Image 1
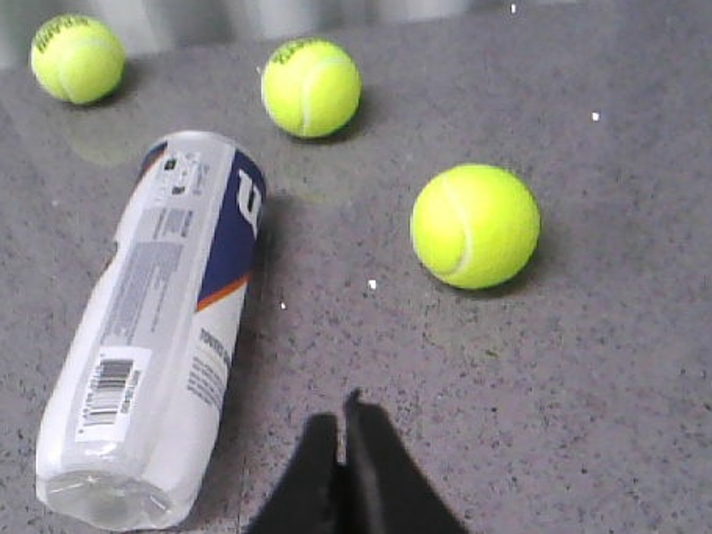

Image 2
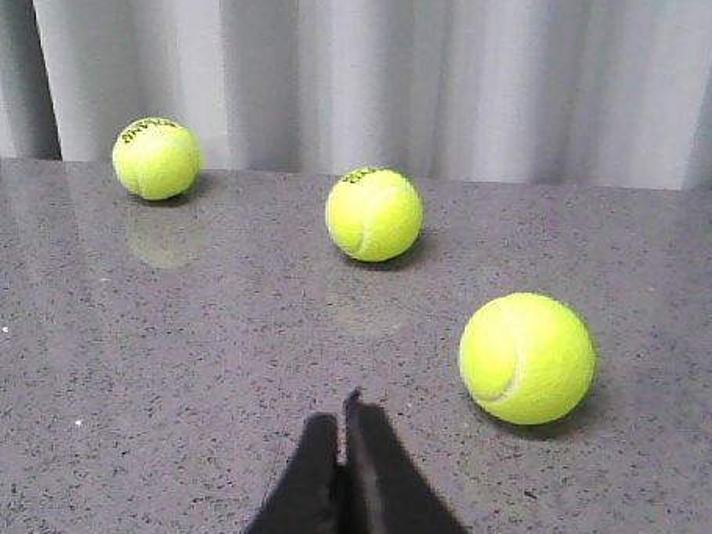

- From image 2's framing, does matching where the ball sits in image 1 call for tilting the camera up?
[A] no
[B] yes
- A
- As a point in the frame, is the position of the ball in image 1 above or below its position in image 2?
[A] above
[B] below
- A
